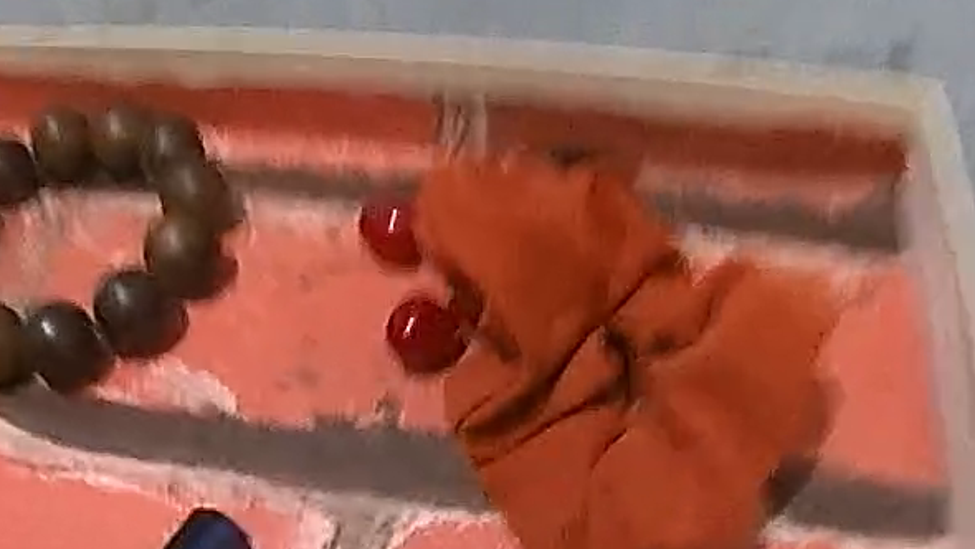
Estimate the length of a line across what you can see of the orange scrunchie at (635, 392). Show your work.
Physical span ≈ 6.9 cm
Opposite edges: (448, 374), (818, 363)
Span in the image = √((818 − 448)² + (374 − 363)²) = 370 px
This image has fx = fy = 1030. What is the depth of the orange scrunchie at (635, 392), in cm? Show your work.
Depth = focal length × physical span ÷ span in the image = 1030 × 6.9 ÷ 370 = 19.2 cm
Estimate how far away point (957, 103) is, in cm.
30.5
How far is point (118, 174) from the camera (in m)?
0.257
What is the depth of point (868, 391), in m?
0.226
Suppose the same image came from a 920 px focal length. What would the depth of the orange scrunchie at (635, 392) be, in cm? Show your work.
Depth = focal length × physical span ÷ span in the image = 920 × 6.9 ÷ 370 = 17.2 cm
